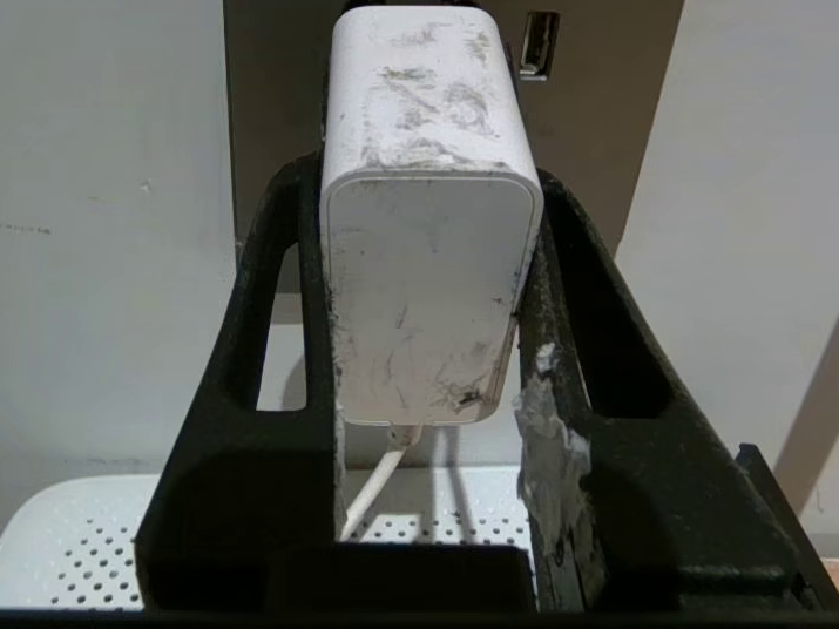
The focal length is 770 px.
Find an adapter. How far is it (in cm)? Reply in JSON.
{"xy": [425, 252], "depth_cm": 10.6}
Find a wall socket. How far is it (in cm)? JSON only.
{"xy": [597, 101], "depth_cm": 15.6}
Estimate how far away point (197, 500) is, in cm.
7.1
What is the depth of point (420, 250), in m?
0.106
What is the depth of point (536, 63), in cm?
15.2
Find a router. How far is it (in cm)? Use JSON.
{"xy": [68, 546], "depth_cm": 19.0}
